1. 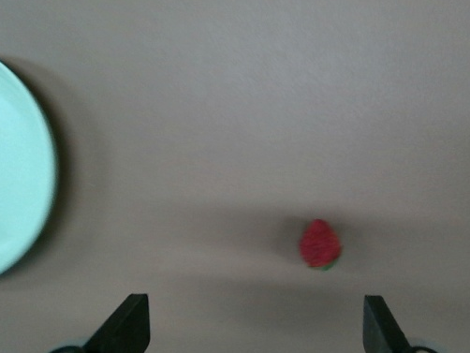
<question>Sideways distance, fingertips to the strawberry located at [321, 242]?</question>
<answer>0.041 m to the right</answer>
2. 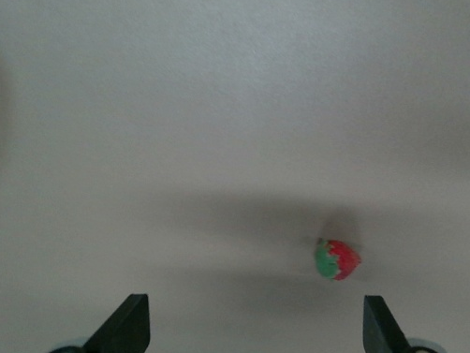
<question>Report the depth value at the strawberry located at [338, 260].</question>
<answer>0.267 m</answer>
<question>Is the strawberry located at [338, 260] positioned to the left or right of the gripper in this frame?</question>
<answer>right</answer>
